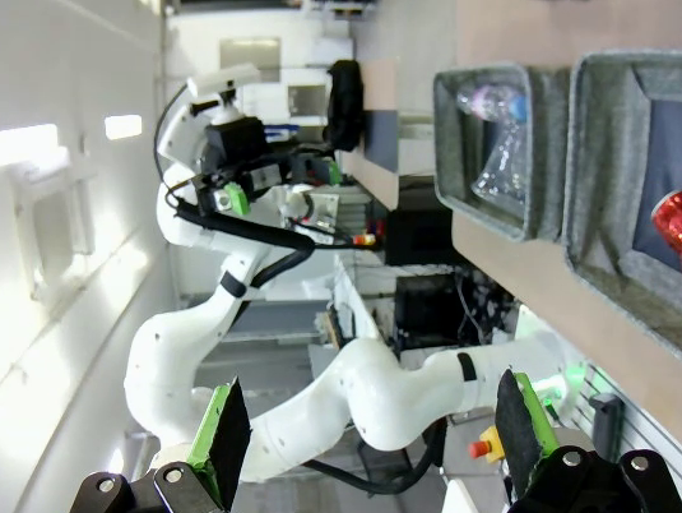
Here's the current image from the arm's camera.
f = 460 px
Let me know the depth of point 284,323. Answer in m. Number only.

5.16

Say the depth of point 43,9. Answer in m. Number only.

2.19

Which is nearer to us in this shot, point 436,257 or point 43,271?

point 436,257

